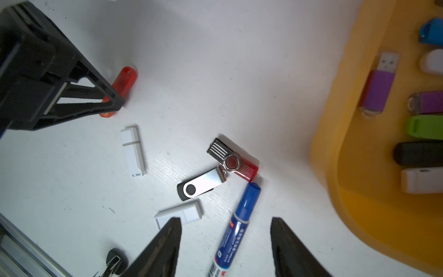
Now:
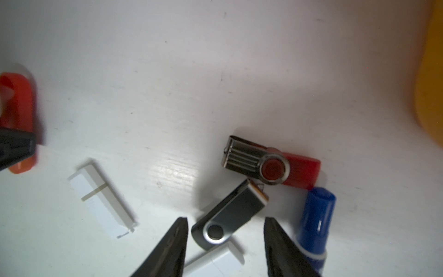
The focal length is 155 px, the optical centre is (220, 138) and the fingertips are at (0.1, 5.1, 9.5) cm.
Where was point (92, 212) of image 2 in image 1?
[125, 154]
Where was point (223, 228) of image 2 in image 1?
[196, 188]
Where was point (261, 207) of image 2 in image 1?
[220, 183]
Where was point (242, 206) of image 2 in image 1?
[210, 179]
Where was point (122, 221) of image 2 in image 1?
[140, 166]
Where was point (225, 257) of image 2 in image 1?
[191, 210]
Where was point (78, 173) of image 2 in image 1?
[127, 129]
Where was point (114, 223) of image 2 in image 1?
[135, 165]
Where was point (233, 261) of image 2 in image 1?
[195, 214]
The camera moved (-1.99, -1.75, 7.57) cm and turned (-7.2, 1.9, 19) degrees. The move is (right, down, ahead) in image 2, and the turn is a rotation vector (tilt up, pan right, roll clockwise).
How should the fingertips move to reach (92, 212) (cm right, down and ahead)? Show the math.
Same point in image 1: (125, 154)
Lens distortion: small, but non-square pixels can throw off triangulation
Depth by eye ≈ 11.4 cm
Right of the camera ≈ -9.4 cm
Down from the camera ≈ 5.1 cm
From the fingertips = (right, down, depth) − fingertips = (-9.4, 5.1, 11.4) − (0.1, 5.1, 9.5) = (-9.5, 0.0, 1.9) cm
Between the fingers? no
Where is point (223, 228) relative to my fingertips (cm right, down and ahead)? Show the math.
Same point in image 1: (196, 188)
Lens distortion: small
With the camera's turn undone = (196, 188) rotated by (7.2, -1.9, -19) degrees = (206, 173)
Parallax in y = 173 − 228 = -55 px
Pixels from centre = 173 − 138 = 35 px
Depth = (focal length × move down − pixels from centre × move ahead) ÷ parallax = (155 × (-1.75) − 35 × 7.57) ÷ (-55) = (-271.25 − 264.95) ÷ (-55) = -536.2 ÷ (-55) = 9.7 cm
Right of the camera ≈ 0.2 cm
Down from the camera ≈ 5.3 cm
From the fingertips = (right, down, depth) − fingertips = (0.2, 5.3, 9.7) − (0.1, 5.1, 9.5) = (0.1, 0.2, 0.2) cm
Between the fingers? yes
